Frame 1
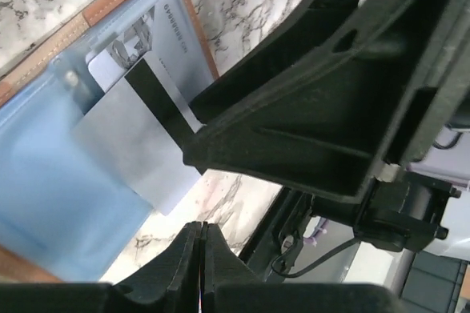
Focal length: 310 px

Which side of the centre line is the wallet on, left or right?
left
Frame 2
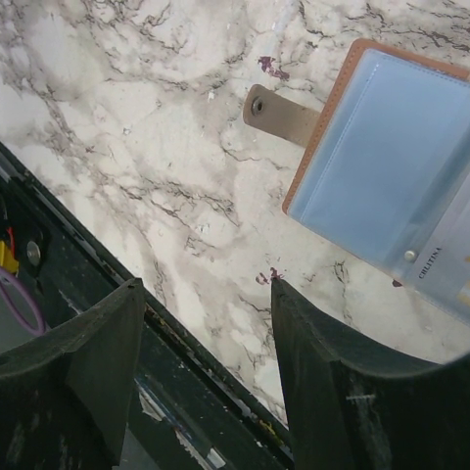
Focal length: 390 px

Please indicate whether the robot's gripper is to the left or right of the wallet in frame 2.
left
